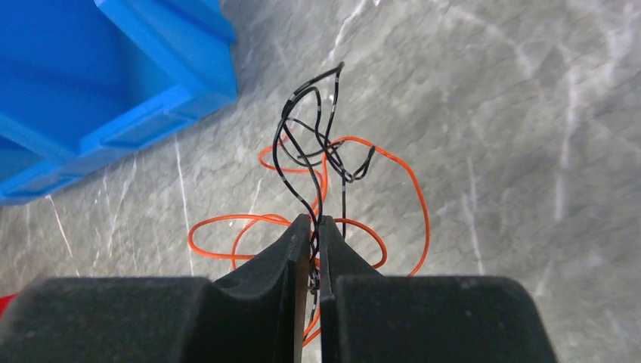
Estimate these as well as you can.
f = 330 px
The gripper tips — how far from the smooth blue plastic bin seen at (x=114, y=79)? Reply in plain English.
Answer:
The straight-line distance between the gripper tips and the smooth blue plastic bin seen at (x=114, y=79) is 0.282 m.
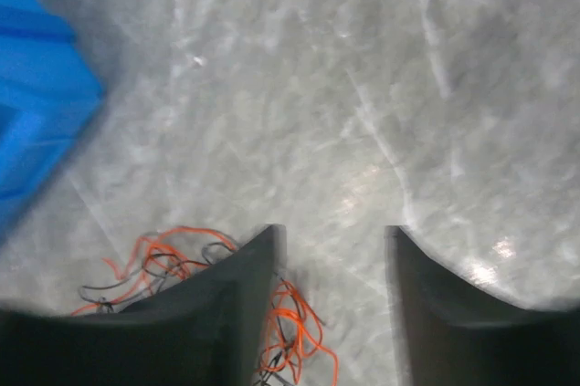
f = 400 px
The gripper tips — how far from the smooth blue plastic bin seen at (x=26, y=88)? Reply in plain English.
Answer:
The straight-line distance between the gripper tips and the smooth blue plastic bin seen at (x=26, y=88) is 0.200 m.
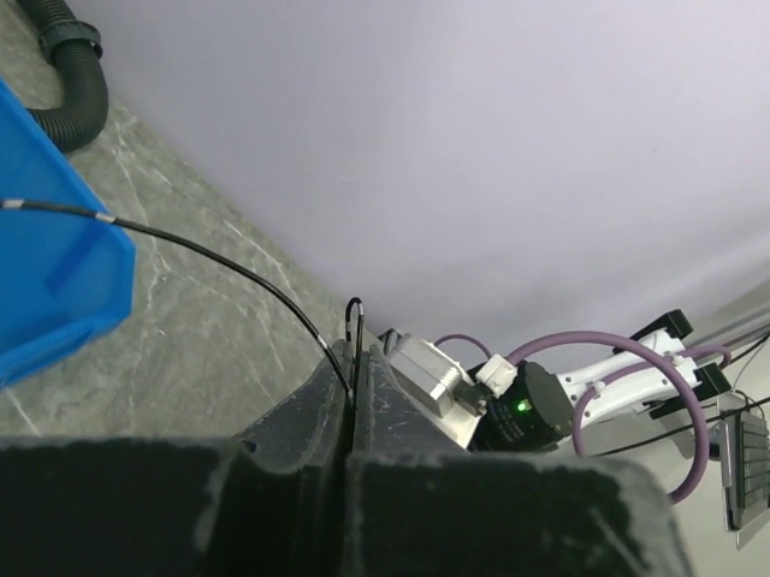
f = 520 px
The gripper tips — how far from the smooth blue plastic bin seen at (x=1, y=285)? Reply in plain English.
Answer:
The straight-line distance between the gripper tips and the smooth blue plastic bin seen at (x=1, y=285) is 0.437 m.
